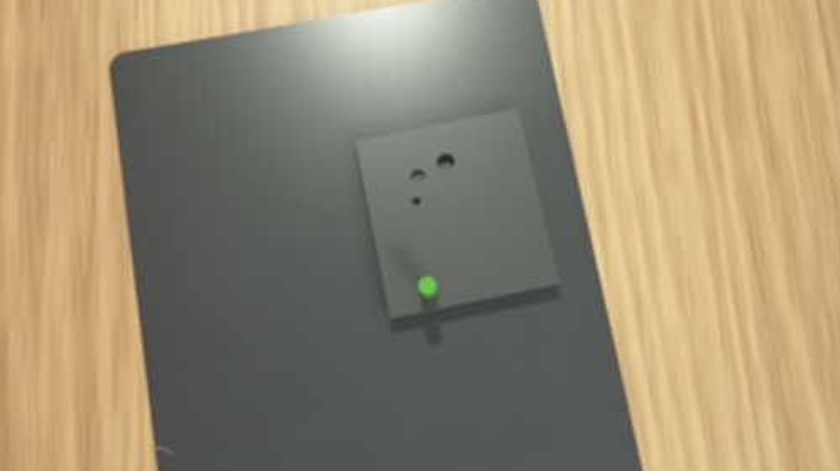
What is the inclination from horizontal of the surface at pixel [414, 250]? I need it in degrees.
0 deg.
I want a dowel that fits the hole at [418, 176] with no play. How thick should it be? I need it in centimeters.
0.9 centimeters.
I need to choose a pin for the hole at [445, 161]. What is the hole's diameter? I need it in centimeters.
1.0 centimeters.
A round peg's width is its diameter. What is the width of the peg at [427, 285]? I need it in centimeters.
0.9 centimeters.
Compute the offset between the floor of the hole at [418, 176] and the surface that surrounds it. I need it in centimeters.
0.3 centimeters.
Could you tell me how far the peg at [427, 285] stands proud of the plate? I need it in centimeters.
1.8 centimeters.
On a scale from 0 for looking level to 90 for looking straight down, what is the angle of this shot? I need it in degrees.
78 deg.
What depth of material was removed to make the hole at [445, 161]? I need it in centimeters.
0.5 centimeters.
